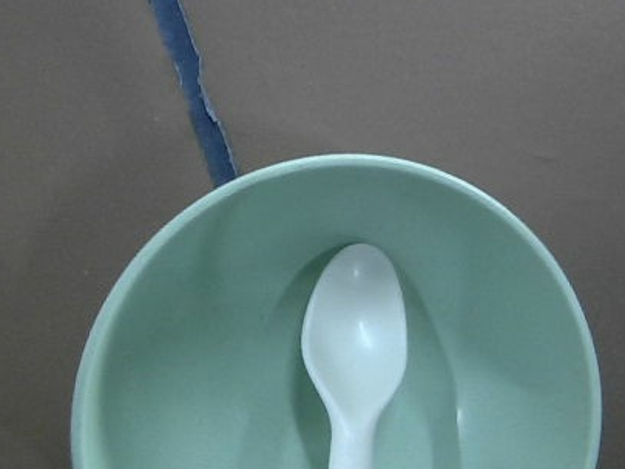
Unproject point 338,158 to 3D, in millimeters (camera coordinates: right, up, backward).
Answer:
(7, 19, -180)

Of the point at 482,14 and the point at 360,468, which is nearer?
the point at 360,468

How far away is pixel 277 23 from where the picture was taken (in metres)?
0.234

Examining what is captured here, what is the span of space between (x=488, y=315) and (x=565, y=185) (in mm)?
63

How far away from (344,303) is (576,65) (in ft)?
0.389

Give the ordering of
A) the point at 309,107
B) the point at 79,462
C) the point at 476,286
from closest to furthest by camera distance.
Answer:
the point at 79,462
the point at 476,286
the point at 309,107

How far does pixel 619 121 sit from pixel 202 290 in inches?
6.19

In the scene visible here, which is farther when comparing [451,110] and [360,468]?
[451,110]

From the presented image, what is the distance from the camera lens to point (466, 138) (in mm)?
243

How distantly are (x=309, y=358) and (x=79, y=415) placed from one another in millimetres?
72

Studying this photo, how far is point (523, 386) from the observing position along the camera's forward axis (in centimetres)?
21.2

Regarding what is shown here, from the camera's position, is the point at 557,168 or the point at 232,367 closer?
the point at 232,367

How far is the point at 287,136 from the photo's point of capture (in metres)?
0.236

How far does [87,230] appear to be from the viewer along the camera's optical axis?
22.9cm

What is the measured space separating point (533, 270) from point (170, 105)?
0.404ft

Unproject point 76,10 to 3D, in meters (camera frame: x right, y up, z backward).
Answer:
(-0.074, 0.071, -0.227)

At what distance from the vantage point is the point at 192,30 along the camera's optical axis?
23.1cm

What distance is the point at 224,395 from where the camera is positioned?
225mm

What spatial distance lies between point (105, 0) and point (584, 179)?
171mm

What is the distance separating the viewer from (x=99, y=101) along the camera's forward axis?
22.9cm

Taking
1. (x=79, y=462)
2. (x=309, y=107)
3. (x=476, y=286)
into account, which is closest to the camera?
(x=79, y=462)

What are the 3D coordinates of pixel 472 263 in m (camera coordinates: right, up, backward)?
(0.047, -0.008, -0.209)

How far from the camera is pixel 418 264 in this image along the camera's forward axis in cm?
22.3
